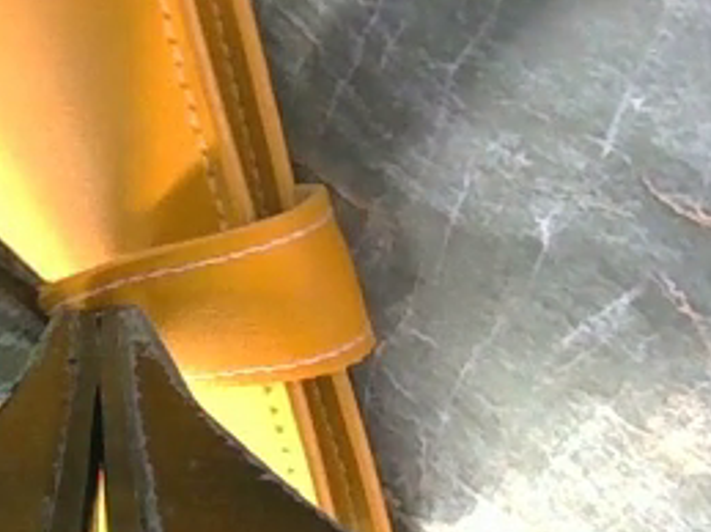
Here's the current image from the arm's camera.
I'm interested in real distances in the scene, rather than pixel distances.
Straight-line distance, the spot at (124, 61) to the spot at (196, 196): 0.020 metres.
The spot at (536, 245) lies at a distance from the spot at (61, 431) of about 0.074 metres.
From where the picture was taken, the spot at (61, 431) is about 0.098 metres away.
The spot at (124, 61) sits 0.151 metres from the camera.
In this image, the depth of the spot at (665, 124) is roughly 0.140 metres.
